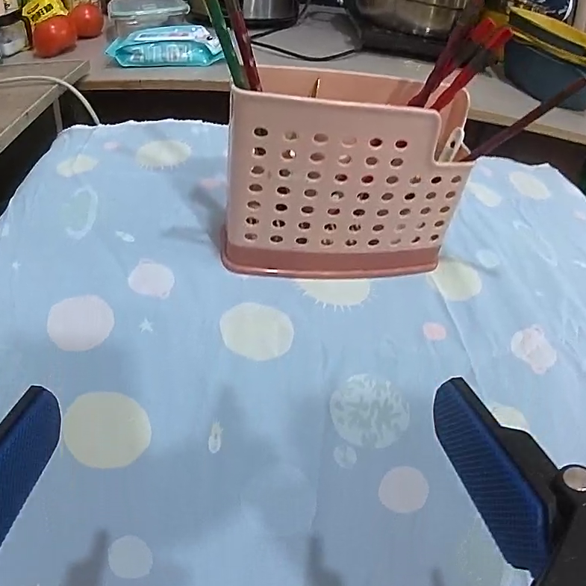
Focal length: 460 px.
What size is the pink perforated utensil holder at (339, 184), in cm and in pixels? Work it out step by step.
Physical span ≈ 15.8 cm
Opposite edges: (343, 277), (355, 73)
Span in the image = √((355 - 343)² + (277 - 73)²) = 204 px
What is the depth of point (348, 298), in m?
0.34
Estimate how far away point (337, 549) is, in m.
0.20
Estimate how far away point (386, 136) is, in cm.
28.2
